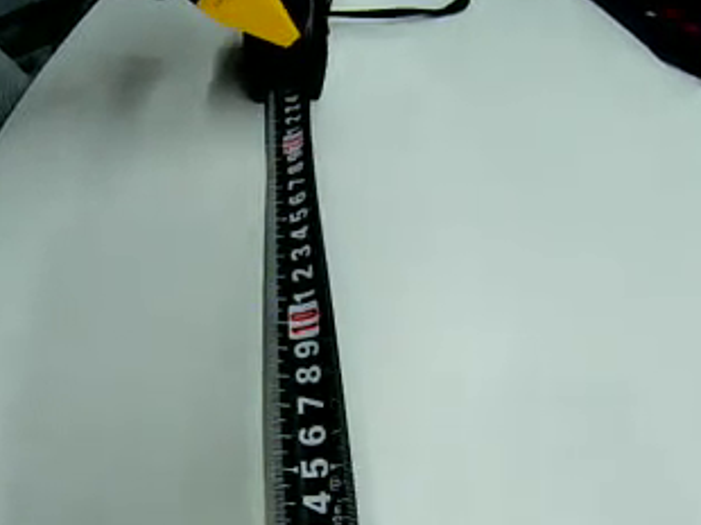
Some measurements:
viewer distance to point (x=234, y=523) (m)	0.124
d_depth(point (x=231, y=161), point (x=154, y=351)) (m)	0.063
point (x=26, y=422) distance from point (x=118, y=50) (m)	0.289
